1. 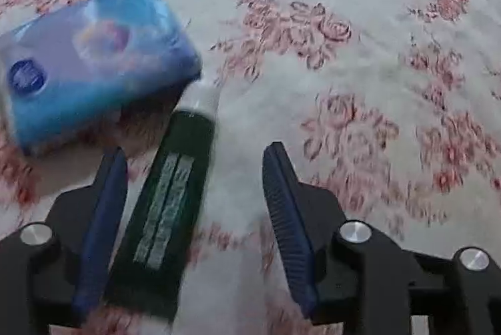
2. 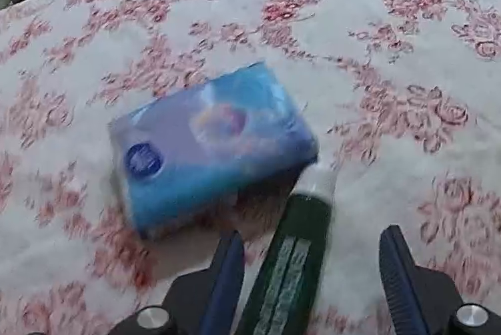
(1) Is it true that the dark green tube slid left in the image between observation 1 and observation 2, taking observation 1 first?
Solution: no
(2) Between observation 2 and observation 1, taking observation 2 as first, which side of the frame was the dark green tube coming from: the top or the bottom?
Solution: the bottom
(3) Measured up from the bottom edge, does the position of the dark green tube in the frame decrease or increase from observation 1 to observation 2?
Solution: decrease
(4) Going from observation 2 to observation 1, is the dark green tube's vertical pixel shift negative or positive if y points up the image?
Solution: positive
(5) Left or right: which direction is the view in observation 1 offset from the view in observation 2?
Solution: right
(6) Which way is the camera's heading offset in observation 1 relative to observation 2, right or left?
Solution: right
